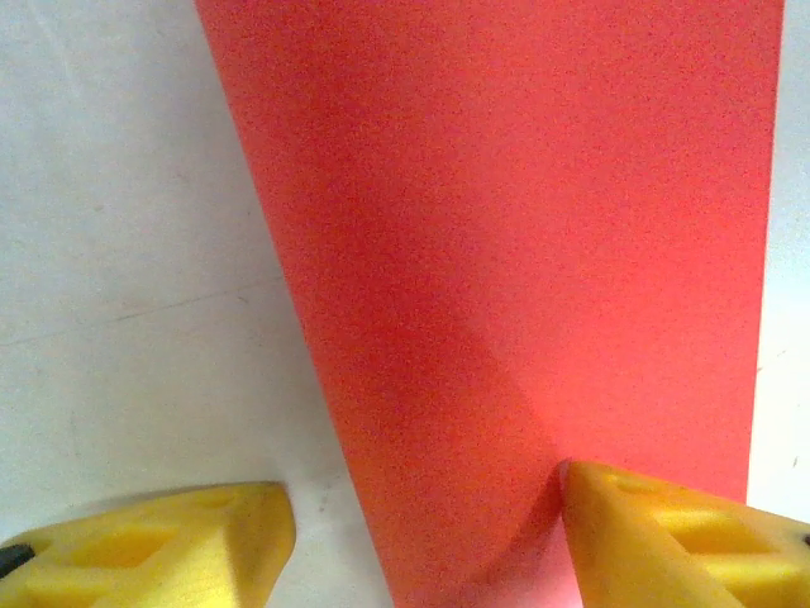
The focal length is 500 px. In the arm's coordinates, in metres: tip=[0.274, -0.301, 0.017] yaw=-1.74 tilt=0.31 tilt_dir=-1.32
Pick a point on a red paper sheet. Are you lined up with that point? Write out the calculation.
Red paper sheet: at (513, 193)
Spot straight below the gripper: (412, 485)
Gap right in the picture ≈ 0.017 m
Gap up in the picture ≈ 0.054 m
Picture right, in the arm's axes = (cos(yaw), sin(yaw)) = (cos(-1.74), sin(-1.74)) = (-0.168, -0.986)
Picture up, in the arm's axes = (-sin(yaw), cos(yaw)) = (0.986, -0.168)
Move = gap right · picture right + gap up · picture up = 0.017 · (-0.168, -0.986) + 0.054 · (0.986, -0.168) = (0.050, -0.026) m
Target = tip + move = (0.274, -0.301) + (0.050, -0.026) = (0.324, -0.327) m
Length of the move = √(0.050² + (-0.026)²) = 0.056 m
Lined up (within 0.02 m)? 0.056 ≥ 0.02, so no
